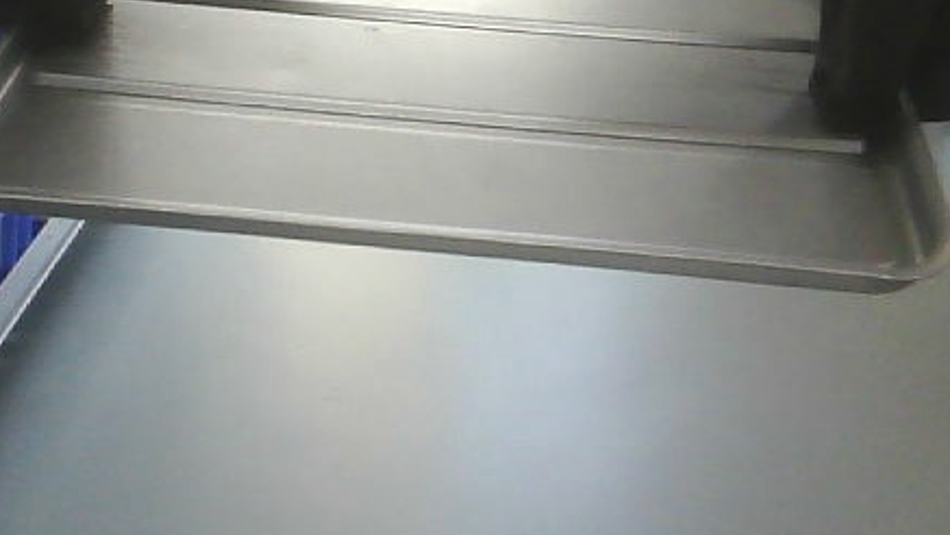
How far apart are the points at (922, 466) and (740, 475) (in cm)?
26.3
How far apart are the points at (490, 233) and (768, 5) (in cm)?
13.3
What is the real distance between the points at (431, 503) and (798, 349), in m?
0.741
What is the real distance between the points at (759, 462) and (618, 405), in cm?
22.9
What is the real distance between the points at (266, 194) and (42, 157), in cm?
5.8
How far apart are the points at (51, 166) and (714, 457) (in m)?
1.445
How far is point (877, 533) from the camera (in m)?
1.386
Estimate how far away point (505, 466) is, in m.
1.550
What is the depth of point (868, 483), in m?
1.473
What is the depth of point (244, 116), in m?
0.282
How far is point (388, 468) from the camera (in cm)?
156.1
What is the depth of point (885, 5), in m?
0.243
